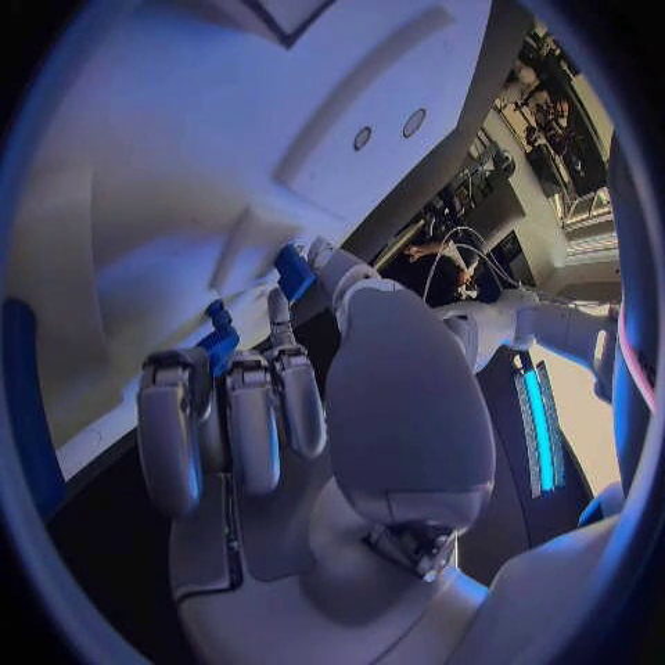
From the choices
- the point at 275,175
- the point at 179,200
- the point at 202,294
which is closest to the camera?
the point at 179,200

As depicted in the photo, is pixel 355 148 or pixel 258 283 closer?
pixel 355 148

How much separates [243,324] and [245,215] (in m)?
0.13

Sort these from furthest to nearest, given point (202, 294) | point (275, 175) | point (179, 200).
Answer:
1. point (202, 294)
2. point (275, 175)
3. point (179, 200)

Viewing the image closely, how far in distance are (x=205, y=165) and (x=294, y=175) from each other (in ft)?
0.14

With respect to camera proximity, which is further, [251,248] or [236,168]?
[251,248]

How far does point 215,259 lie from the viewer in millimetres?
85

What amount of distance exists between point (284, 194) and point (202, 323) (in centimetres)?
9.6

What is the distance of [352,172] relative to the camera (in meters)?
0.10

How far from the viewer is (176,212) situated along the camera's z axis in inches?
1.92

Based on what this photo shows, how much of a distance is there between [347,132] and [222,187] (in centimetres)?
6.0

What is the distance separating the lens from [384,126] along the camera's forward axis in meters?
0.08

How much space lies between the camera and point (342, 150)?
79 millimetres

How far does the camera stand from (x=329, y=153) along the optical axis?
0.07 m

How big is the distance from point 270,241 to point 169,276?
59mm

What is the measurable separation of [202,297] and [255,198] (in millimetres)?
61

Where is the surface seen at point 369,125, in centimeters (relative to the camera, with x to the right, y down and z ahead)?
(2.1, -8.5, 7.2)

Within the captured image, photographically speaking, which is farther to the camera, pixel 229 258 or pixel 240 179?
pixel 229 258

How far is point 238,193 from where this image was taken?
65 mm

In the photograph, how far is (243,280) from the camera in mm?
112

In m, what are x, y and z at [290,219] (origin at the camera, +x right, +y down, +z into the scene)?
(-0.022, -0.053, 0.102)

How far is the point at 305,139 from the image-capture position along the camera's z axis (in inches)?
2.49

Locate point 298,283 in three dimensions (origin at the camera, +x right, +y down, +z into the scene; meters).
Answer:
(-0.019, -0.025, 0.118)
